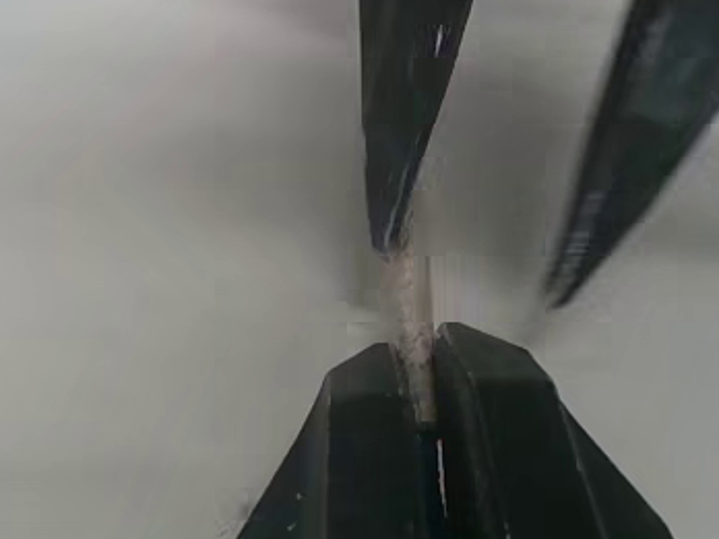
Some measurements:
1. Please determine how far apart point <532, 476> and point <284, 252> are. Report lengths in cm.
7.0 centimeters
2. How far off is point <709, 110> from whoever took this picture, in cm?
10.5 centimeters
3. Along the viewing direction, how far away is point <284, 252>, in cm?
12.9 centimeters
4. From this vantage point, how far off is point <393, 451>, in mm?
69 millimeters
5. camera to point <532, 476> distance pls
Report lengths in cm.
6.6 centimeters
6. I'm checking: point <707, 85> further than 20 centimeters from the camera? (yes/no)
no
